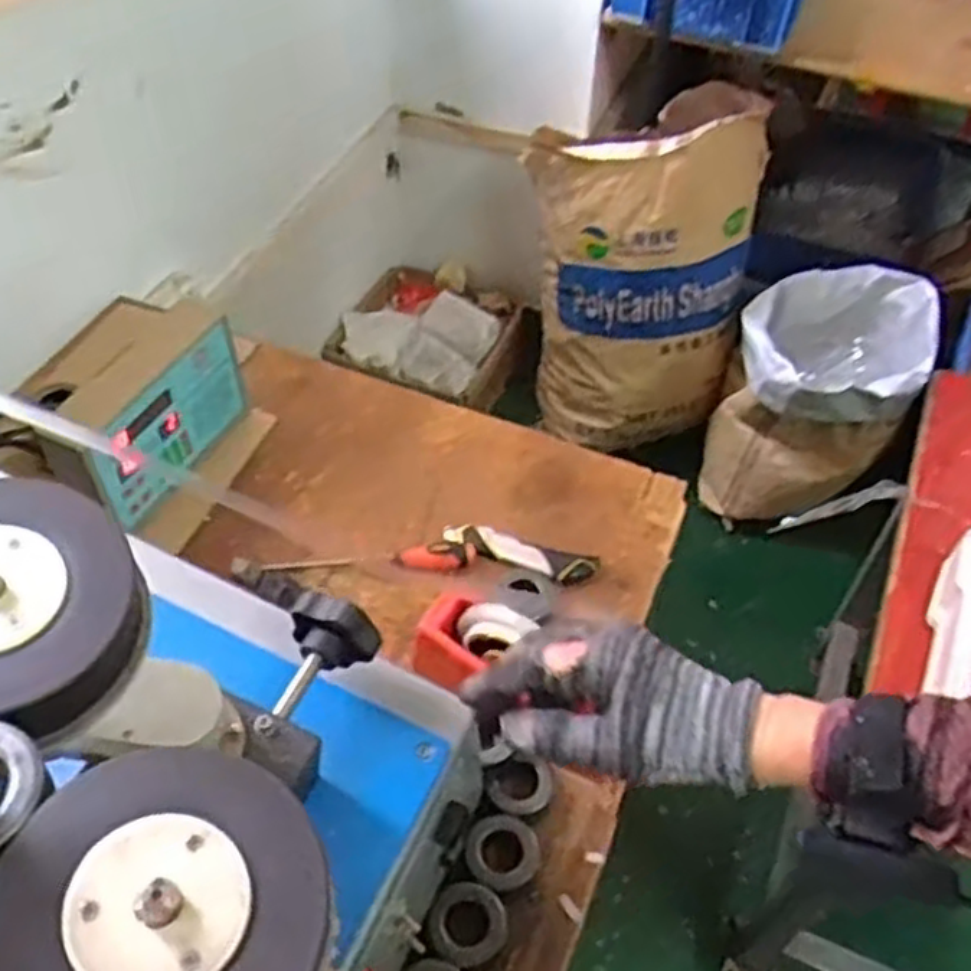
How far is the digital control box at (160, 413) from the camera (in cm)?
102.2
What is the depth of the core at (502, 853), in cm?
80.0
